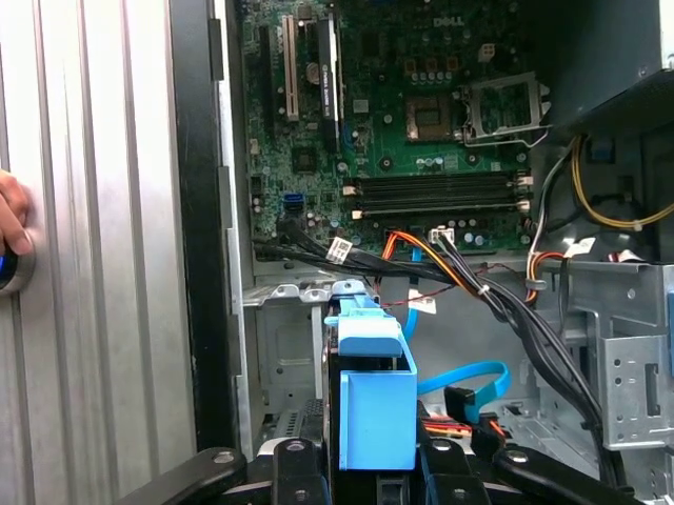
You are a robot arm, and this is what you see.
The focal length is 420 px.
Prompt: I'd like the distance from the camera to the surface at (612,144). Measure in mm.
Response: ~372 mm

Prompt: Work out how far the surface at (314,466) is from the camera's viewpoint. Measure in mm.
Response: ~102 mm

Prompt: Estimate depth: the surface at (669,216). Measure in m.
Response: ~0.335 m

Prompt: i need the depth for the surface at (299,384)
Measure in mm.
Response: ~381 mm

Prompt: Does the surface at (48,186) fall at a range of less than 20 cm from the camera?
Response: nope

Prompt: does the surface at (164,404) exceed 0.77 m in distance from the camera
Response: nope

